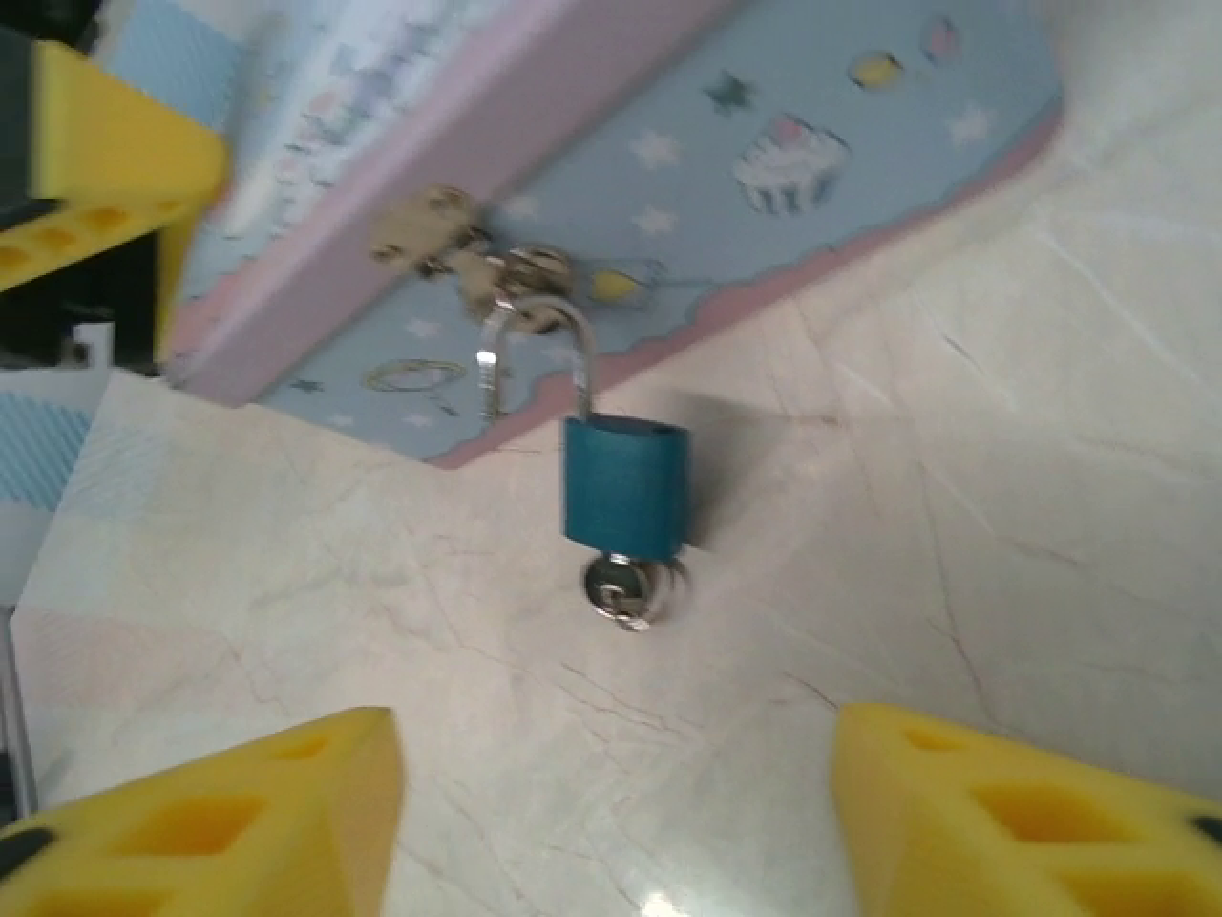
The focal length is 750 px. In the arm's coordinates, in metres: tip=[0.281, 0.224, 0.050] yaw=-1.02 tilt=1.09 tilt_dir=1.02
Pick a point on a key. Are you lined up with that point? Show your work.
Key: pixel (623, 587)
Where the gripper would land, going straight down: (781, 761)
Offset right in the picture: about -0.024 m
Offset up in the picture: about 0.031 m
Picture right, in the arm's axes = (cos(yaw), sin(yaw)) = (cos(-1.02), sin(-1.02)) = (0.523, -0.852)
Picture up, in the arm's axes = (-sin(yaw), cos(yaw)) = (0.852, 0.523)
Move = offset right * picture right + offset up * picture up = -0.024 * (0.523, -0.852) + 0.031 * (0.852, 0.523) = (0.014, 0.037) m
New position = tip + move = (0.281, 0.224) + (0.014, 0.037) = (0.295, 0.261) m
Distance to move = sqrt(0.014^2 + 0.037^2) = 0.040 m
Lined up (within 0.02 m)? 0.040 >= 0.02, so no
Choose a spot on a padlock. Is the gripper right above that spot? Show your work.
Padlock: pixel (625, 484)
Where the gripper would land, going straight down: (781, 761)
Offset right in the picture: about -0.011 m
Offset up in the picture: about 0.045 m
Picture right, in the arm's axes = (cos(yaw), sin(yaw)) = (cos(-1.02), sin(-1.02)) = (0.523, -0.852)
Picture up, in the arm's axes = (-sin(yaw), cos(yaw)) = (0.852, 0.523)
Move = offset right * picture right + offset up * picture up = -0.011 * (0.523, -0.852) + 0.045 * (0.852, 0.523) = (0.033, 0.033) m
New position = tip + move = (0.281, 0.224) + (0.033, 0.033) = (0.314, 0.257) m
Distance to move = sqrt(0.033^2 + 0.033^2) = 0.047 m
Lined up (within 0.02 m)? 0.047 >= 0.02, so no
